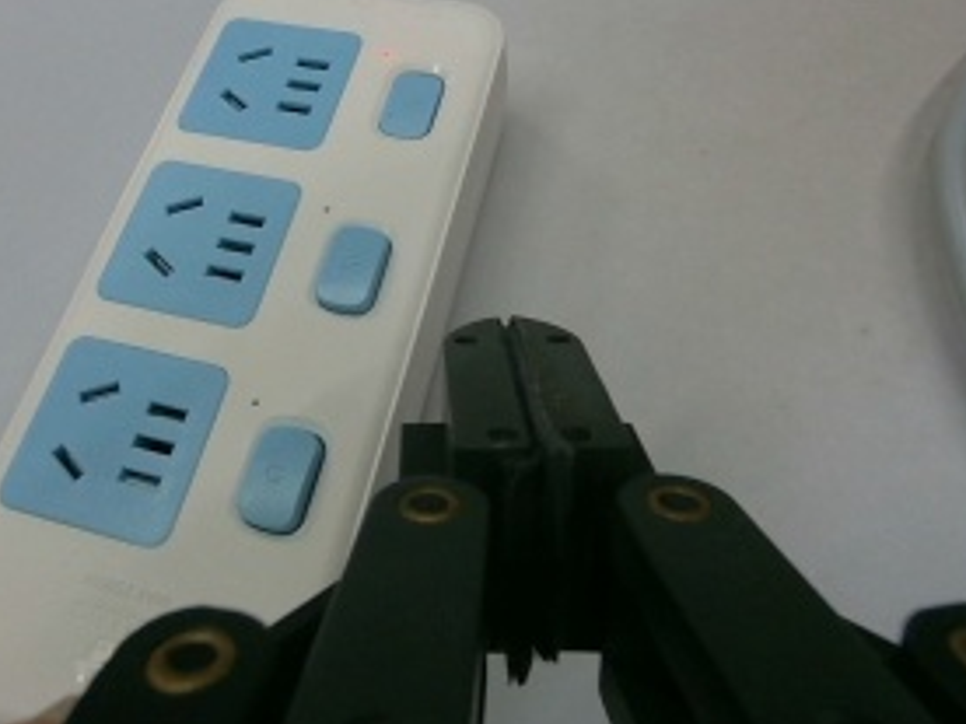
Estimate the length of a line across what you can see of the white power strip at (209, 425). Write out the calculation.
Actual size ≈ 15.3 cm
Opposite edges: (82, 683), (418, 2)
Apparent size = √((418 - 82)² + (683 - 2)²) = 759 px
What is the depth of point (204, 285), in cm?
14.9
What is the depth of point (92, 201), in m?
0.197
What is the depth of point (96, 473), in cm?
13.5
